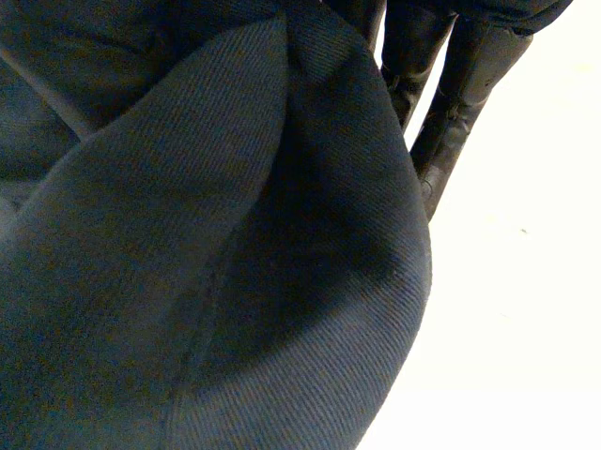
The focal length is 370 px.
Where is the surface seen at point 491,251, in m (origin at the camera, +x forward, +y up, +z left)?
(0.499, -0.040, -0.264)

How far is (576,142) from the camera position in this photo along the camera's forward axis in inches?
18.38

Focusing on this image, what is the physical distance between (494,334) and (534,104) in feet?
1.033

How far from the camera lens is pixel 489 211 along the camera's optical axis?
50.9cm

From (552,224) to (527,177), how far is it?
0.227ft

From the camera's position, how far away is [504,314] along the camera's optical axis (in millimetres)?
479

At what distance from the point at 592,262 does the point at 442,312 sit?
0.186m

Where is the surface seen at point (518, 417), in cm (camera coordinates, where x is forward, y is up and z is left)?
(45.2, -24.2, -27.4)

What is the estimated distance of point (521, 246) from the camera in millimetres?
481

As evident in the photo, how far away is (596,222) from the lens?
44.3cm

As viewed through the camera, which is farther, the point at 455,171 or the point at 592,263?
the point at 455,171

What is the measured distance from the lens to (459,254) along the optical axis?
1.710 ft

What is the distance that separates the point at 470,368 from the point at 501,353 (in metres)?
0.045

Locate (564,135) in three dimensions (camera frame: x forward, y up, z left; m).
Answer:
(0.474, 0.112, -0.347)

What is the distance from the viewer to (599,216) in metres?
0.442

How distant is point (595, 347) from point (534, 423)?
116mm

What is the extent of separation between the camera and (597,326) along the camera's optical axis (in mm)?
427

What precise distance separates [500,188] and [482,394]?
274 millimetres

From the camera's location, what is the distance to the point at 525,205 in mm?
486

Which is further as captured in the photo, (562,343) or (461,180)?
(461,180)
